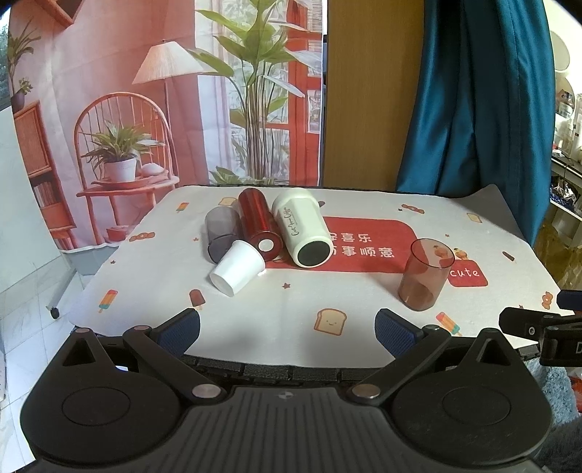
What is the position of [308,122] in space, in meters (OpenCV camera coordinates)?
(0.071, -0.401, 0.814)

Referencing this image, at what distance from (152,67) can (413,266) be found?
878 millimetres

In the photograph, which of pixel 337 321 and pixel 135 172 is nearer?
pixel 337 321

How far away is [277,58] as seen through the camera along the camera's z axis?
0.679m

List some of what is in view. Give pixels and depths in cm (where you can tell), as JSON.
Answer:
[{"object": "red metallic cup", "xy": [259, 229], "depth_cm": 45.8}, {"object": "printed mat", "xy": [363, 298], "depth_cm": 40.0}, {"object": "printed backdrop", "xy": [163, 91], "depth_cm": 69.1}, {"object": "white paper cup", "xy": [238, 268], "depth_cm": 38.9}, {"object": "white tumbler", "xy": [301, 227], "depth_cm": 43.1}, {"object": "grey clear cup", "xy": [222, 233]}]

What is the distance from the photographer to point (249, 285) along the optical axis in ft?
1.381

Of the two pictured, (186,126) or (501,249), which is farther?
(186,126)

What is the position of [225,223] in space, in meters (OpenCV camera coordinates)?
(-0.104, -0.039, 0.456)

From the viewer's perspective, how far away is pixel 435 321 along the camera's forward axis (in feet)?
1.165

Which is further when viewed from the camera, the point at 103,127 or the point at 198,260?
the point at 103,127

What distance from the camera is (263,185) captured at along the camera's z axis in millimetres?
931

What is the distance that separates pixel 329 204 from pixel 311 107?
37.1 centimetres

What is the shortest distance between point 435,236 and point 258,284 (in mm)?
393

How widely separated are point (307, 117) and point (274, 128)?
4.50 inches

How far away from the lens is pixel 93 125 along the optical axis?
0.702 m

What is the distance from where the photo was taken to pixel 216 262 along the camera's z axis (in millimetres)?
453

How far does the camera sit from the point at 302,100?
0.769m

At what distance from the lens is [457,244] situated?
1.657 ft
